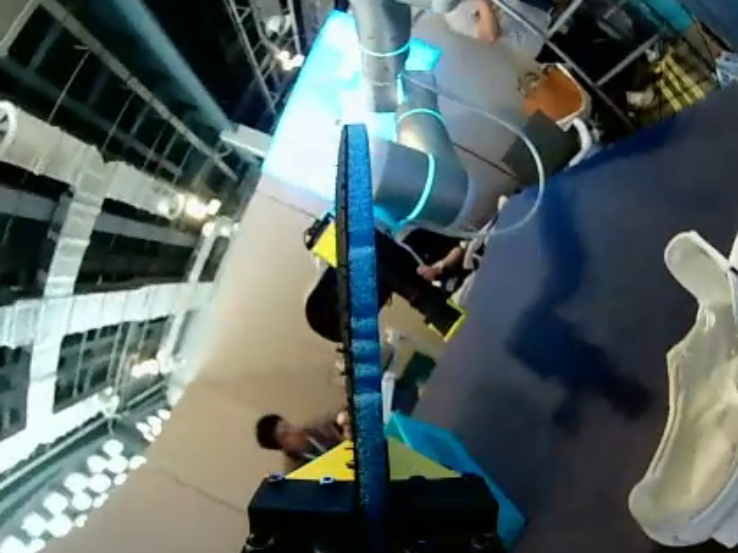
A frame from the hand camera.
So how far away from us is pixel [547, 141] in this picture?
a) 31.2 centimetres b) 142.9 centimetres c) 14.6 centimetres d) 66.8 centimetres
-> b
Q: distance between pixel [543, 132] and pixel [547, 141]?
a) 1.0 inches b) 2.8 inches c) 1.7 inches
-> c
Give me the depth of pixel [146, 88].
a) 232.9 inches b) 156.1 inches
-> b
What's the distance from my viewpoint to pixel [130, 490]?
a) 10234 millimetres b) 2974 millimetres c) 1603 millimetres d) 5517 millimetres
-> c
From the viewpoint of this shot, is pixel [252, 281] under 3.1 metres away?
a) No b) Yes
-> b
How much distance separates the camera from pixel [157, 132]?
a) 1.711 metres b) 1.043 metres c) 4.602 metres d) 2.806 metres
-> c
